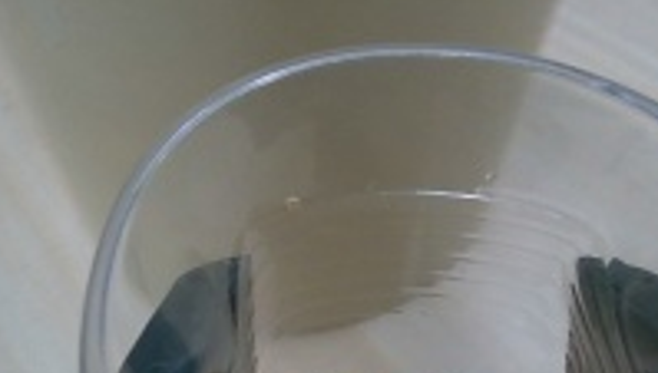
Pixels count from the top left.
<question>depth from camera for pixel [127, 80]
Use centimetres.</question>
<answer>14 cm.</answer>
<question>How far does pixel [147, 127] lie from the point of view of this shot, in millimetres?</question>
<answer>146 mm.</answer>
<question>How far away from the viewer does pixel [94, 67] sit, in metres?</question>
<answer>0.14 m.</answer>
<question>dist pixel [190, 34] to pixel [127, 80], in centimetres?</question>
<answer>3 cm.</answer>
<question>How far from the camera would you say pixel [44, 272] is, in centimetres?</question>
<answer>21 cm.</answer>
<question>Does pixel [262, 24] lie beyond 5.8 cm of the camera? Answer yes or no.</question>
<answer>Yes.</answer>
